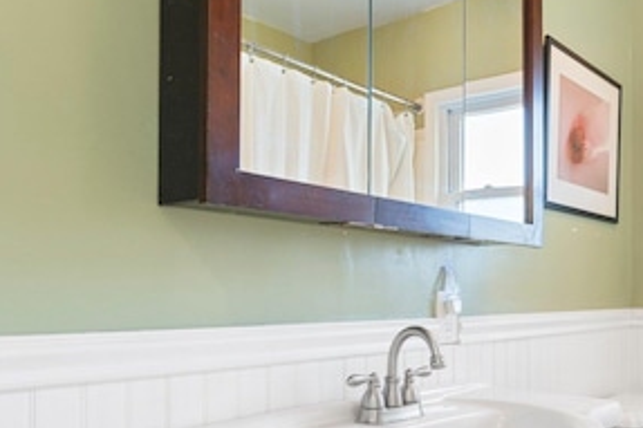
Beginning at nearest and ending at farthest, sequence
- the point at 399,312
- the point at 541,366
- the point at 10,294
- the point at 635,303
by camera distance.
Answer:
the point at 10,294
the point at 399,312
the point at 541,366
the point at 635,303

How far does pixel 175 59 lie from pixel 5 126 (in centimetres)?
24

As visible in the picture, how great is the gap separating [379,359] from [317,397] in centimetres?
17

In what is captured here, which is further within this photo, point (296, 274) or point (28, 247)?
point (296, 274)

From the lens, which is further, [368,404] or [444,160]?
[444,160]

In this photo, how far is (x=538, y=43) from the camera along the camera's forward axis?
159 centimetres

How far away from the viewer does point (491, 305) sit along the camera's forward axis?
1552 millimetres

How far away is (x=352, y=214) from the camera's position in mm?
1100

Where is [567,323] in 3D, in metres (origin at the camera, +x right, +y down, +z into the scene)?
(0.75, 0.33, 1.80)

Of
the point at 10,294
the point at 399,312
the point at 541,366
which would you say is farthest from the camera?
the point at 541,366

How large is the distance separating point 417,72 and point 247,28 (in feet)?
1.41

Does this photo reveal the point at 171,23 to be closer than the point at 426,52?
Yes

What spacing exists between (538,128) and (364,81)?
1.88 feet

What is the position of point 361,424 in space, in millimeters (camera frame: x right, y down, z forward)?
(72, 370, 1076)

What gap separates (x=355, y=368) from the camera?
1.20m

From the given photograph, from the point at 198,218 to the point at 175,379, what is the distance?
0.81 ft

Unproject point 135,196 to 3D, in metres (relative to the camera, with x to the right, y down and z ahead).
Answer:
(-0.25, -0.02, 0.97)

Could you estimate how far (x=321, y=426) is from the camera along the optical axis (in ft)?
3.52

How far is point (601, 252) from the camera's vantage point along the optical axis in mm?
2030

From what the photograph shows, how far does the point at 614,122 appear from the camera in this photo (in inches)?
84.8

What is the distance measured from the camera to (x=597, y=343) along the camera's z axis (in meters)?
1.95

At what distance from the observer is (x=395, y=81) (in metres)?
1.29

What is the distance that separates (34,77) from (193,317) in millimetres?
372
